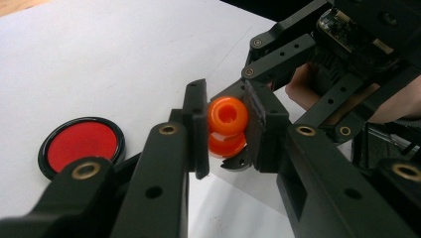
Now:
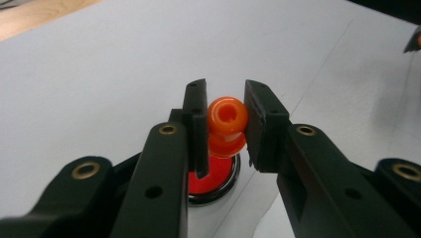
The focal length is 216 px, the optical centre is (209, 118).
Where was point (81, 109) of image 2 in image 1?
out of view
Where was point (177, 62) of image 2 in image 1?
[81, 70]
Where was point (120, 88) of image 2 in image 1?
[18, 95]
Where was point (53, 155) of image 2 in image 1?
out of view
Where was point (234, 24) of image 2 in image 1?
[143, 34]
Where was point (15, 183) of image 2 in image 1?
out of view
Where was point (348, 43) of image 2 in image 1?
[243, 47]
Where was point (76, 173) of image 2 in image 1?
on the gripper
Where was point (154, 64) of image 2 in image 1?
[58, 72]
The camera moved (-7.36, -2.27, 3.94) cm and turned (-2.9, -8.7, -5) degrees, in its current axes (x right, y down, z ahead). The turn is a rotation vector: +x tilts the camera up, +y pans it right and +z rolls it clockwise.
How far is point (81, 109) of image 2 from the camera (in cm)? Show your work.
Same point in image 1: out of view, so can't triangulate
Depth ≈ 19.2 cm
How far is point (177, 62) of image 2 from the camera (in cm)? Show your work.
Same point in image 1: (81, 70)
Lens distortion: small
Corrected for the turn = (81, 70) rotated by (2.9, 8.7, 5) degrees = (125, 53)
Shift in x = 125 - 177 = -52 px
Pixels from centre = 125 - 209 = -84 px
Depth = (focal length × move right - pixels from centre × move ahead) / shift = (216 × (-7.36) - (-84) × 3.94) / (-52) = (-1589.76 - (-330.96)) / (-52) = -1258.8 / (-52) = 24.2 cm
